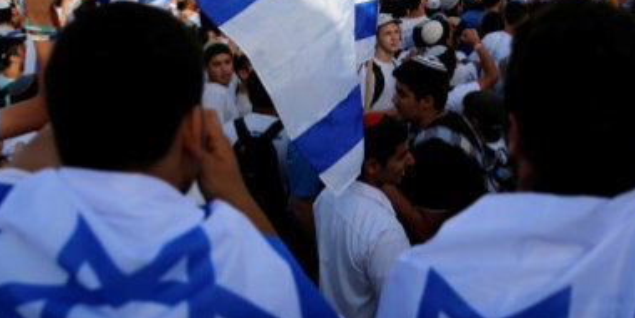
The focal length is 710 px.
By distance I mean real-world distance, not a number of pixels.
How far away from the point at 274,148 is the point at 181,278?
104 inches

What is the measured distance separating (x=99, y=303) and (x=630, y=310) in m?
0.95

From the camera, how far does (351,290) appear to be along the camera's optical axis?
2723mm

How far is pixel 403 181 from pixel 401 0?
3.92 m

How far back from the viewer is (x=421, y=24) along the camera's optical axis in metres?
5.80

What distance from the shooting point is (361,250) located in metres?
2.63

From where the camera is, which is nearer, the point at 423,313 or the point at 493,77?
the point at 423,313

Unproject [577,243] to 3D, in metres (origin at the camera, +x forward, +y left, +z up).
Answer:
(1.27, -0.47, -0.15)

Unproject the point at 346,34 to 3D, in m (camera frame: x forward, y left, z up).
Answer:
(2.80, -0.12, 0.49)

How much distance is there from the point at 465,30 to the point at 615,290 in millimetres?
5267

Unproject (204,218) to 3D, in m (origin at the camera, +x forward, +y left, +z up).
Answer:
(1.39, 0.22, -0.12)

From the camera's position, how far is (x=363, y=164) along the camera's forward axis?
2.92 meters

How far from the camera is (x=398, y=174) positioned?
9.75 feet

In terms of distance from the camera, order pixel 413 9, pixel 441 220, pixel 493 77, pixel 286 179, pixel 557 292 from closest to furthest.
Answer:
pixel 557 292 < pixel 441 220 < pixel 286 179 < pixel 493 77 < pixel 413 9

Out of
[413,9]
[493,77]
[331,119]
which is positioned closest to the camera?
[331,119]

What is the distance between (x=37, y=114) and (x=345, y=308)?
51.5 inches

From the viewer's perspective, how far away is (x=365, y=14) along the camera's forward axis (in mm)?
3622

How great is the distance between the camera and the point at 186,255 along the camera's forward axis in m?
1.32

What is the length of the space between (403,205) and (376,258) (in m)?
0.55

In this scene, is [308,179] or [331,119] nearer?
[331,119]

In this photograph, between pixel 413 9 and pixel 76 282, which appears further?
pixel 413 9

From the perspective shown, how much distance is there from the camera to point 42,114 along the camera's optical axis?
2.33 meters

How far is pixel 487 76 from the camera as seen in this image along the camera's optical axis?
18.6 ft
